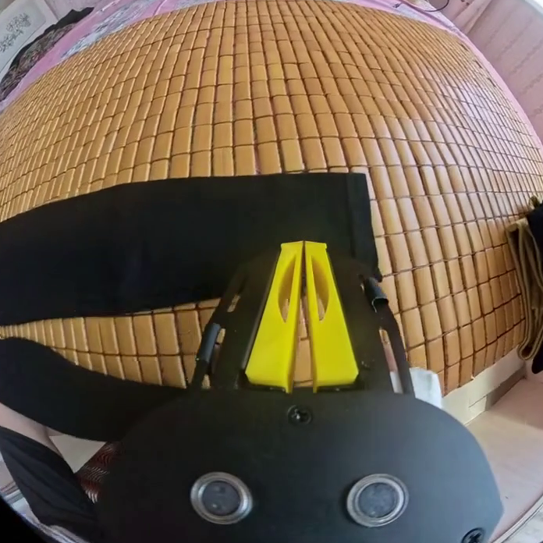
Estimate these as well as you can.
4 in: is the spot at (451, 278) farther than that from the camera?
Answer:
Yep
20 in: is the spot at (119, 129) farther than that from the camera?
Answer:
Nope
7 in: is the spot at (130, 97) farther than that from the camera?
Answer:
Yep
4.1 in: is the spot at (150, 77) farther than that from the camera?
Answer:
Yep
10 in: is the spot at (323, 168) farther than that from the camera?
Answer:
Nope
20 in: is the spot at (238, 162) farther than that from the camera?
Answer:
Nope
